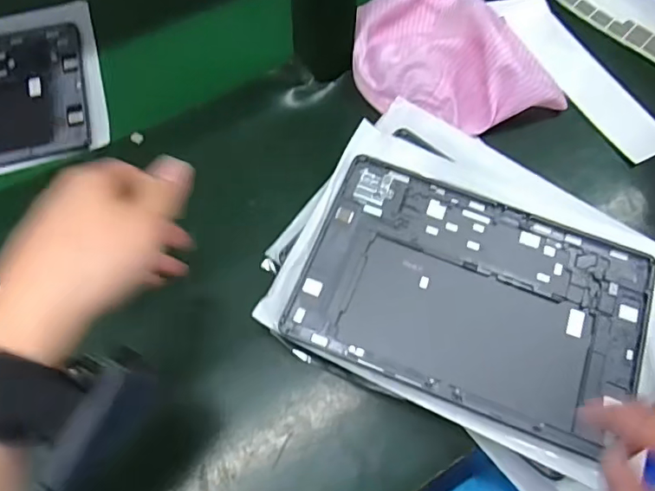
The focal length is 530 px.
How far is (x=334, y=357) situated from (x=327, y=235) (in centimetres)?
9.7

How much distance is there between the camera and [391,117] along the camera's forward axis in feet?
1.588

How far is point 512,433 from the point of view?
0.366 meters

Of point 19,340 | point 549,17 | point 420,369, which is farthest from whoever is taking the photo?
point 549,17

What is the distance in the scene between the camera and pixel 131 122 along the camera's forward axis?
56.2 centimetres

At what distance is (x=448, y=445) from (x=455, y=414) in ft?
0.118

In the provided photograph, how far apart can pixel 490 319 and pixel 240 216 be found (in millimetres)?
228

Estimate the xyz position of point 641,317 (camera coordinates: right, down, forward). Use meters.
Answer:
(0.240, 0.055, 0.400)

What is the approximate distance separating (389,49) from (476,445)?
0.372 metres

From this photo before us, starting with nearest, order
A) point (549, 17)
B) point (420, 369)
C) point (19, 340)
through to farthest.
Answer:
point (19, 340)
point (420, 369)
point (549, 17)

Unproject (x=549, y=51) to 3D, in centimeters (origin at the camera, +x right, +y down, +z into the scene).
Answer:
(25.1, -22.0, 59.0)

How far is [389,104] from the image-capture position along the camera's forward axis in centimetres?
49.9

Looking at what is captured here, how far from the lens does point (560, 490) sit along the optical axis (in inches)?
14.31

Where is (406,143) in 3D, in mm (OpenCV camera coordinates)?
(71, -91, 467)

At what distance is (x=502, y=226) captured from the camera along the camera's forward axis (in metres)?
0.433

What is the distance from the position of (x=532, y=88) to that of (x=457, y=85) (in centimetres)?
7.5

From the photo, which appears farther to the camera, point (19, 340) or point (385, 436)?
point (385, 436)

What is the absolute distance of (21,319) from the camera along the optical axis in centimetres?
23.6

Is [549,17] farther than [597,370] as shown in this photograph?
Yes

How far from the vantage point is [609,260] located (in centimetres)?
42.1

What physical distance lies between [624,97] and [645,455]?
407 millimetres

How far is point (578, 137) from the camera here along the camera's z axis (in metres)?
0.520

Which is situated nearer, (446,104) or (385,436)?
(385,436)
